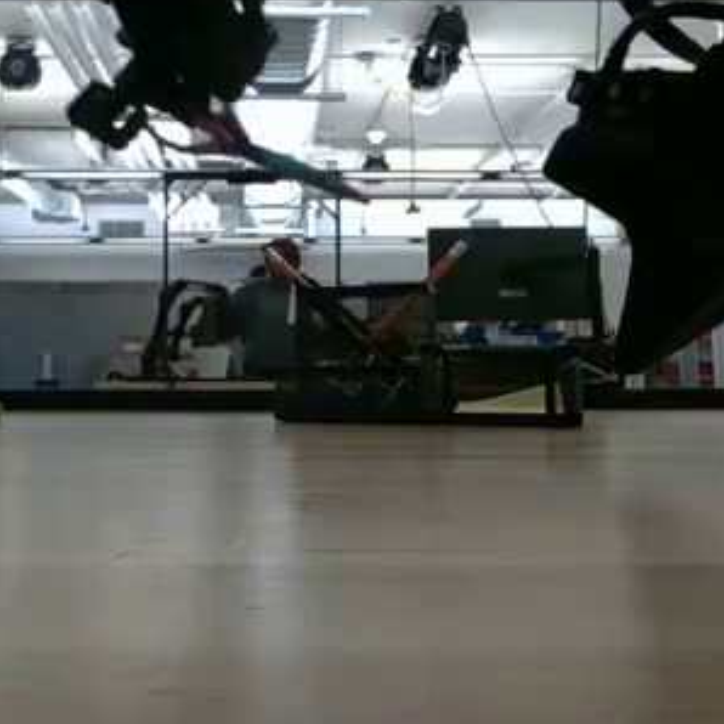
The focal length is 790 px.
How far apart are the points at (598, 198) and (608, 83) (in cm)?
8.4
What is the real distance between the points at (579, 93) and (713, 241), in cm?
9.9
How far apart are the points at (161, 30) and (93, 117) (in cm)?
7.6
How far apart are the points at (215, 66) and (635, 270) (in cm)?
30.0
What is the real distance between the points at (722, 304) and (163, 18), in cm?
37.0
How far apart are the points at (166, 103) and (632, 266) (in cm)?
35.4
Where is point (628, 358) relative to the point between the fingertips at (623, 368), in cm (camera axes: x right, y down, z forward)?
-0.2, -0.5, -0.9
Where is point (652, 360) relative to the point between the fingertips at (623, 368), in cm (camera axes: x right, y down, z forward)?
0.8, -0.5, -1.2
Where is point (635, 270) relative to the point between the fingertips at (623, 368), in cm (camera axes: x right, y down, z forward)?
-0.4, -4.5, -2.2
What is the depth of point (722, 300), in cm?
32.3
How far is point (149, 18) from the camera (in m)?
0.524
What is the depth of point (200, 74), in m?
0.548
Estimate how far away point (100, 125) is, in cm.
54.7
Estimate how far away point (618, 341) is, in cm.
36.3
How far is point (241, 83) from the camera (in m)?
0.543
